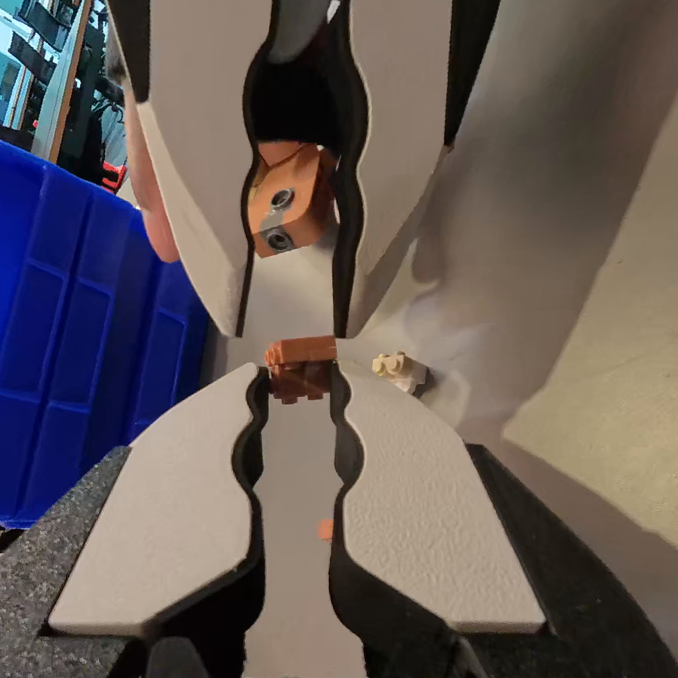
Between the surface at <297, 228> and the surface at <48, 23>, the one more in the foreground is the surface at <297, 228>.
distance from the surface at <41, 130> to the surface at <480, 622> is roughly 3.12 m
The estimated depth of the surface at <41, 130> from the camera is 2.51 m.
The surface at <127, 439> lies at a distance from the surface at <297, 228> of about 0.17 m.
The estimated distance from the surface at <147, 99> to the surface at <536, 182> is 0.15 m.
